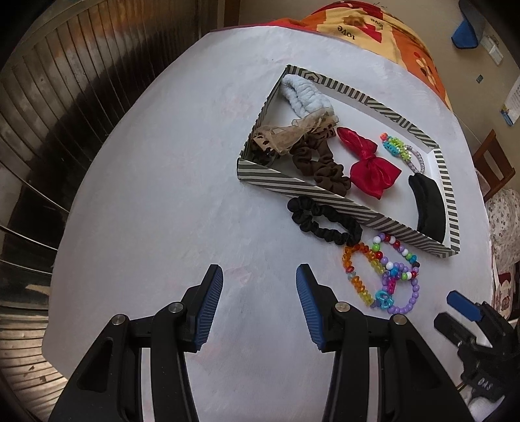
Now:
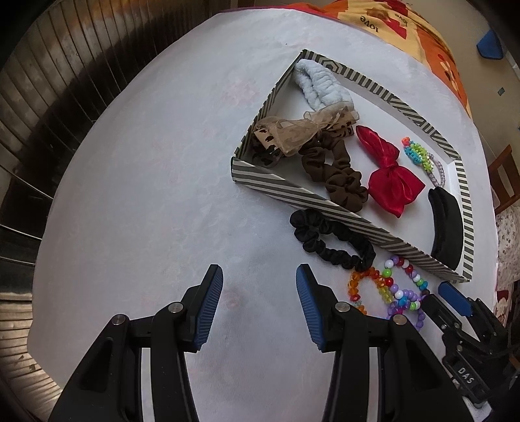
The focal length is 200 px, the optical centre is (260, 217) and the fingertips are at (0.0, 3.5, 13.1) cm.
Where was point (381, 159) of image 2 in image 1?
[360, 153]
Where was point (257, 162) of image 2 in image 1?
[257, 162]
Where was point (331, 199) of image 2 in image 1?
[320, 186]
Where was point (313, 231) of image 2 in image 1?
[307, 214]
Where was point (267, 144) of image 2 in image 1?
[264, 147]
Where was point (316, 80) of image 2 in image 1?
[300, 91]
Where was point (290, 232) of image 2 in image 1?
[288, 216]
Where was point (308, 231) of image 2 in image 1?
[303, 214]
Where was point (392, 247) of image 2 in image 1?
[377, 224]
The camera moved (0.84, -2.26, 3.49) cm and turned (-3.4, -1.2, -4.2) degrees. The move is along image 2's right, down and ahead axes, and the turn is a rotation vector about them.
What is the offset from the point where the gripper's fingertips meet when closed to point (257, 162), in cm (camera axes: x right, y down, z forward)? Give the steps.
In image 1: (257, 162)
Lens distortion: small
Corrected for the turn = (257, 162) rotated by (3.4, 1.2, 4.2) degrees = (266, 149)
Disparity in y = 149 − 162 = -13 px
Pixels from centre = 149 − 217 = -68 px
Depth = (focal length × move down − pixels from centre × move ahead) ÷ disparity = (200 × (-2.26) − (-68) × 3.49) ÷ (-13) = (-452 − (-237.32)) ÷ (-13) = -214.68 ÷ (-13) = 16.5 cm
Right of the camera ≈ -0.2 cm
Down from the camera ≈ -4.7 cm
From the fingertips = (right, down, depth) − fingertips = (-0.2, -4.7, 16.5) − (0.0, 3.5, 13.1) = (-0.2, -8.2, 3.4) cm
Between the fingers? no
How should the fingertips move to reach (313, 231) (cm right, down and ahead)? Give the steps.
In image 1: (307, 214)
Lens distortion: small
Corrected for the turn = (307, 214) rotated by (3.4, 1.2, 4.2) degrees = (312, 206)
Disparity in y = 206 − 231 = -25 px
Pixels from centre = 206 − 217 = -11 px
Depth = (focal length × move down − pixels from centre × move ahead) ÷ disparity = (200 × (-2.26) − (-11) × 3.49) ÷ (-25) = (-452 − (-38.39)) ÷ (-25) = -413.61 ÷ (-25) = 16.5 cm
Right of the camera = (x − centre x) × depth ÷ focal length = (313 − 260) × 16.5 ÷ 200 = 4.4 cm
Down from the camera = (y − centre y) × depth ÷ focal length = (231 − 217) × 16.5 ÷ 200 = 1.2 cm
From the fingertips = (right, down, depth) − fingertips = (4.4, 1.2, 16.5) − (0.0, 3.5, 13.1) = (4.4, -2.3, 3.4) cm
Between the fingers? no
